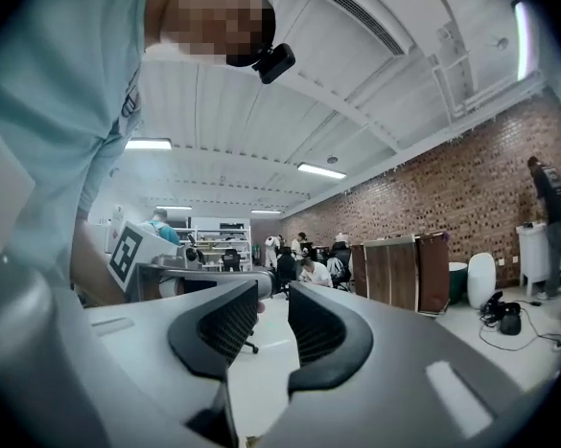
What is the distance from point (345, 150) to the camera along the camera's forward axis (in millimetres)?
2624

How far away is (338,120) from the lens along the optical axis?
6.116 feet

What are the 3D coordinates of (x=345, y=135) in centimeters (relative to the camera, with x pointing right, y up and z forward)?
(118.6, 155.8, 220.7)

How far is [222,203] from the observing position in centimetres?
509.6

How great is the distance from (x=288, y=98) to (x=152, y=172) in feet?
11.307

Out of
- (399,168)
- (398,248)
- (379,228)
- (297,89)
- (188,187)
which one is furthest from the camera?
(188,187)

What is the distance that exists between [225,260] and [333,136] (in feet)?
12.706

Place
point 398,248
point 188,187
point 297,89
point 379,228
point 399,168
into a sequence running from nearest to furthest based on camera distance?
point 297,89, point 398,248, point 399,168, point 379,228, point 188,187

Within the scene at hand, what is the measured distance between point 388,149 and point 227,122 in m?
3.202

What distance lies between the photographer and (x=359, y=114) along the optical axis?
63.90 inches

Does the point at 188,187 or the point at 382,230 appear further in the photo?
the point at 188,187

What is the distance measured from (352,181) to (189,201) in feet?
17.349

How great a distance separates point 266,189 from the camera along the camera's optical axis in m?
4.310

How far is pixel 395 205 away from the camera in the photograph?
2.522 m

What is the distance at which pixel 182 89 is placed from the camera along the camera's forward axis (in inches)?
42.78

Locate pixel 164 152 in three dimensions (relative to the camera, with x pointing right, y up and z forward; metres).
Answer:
(-2.229, 1.346, 2.108)

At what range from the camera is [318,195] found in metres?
4.600

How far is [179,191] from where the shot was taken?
387.3cm

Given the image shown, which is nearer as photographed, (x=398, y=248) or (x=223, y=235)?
(x=398, y=248)

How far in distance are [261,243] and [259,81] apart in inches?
238.50

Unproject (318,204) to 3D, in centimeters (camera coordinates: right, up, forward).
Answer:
(125.1, 63.1, 461.6)

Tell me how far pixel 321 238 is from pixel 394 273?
2.955 meters

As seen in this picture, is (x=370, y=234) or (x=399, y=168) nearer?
(x=399, y=168)
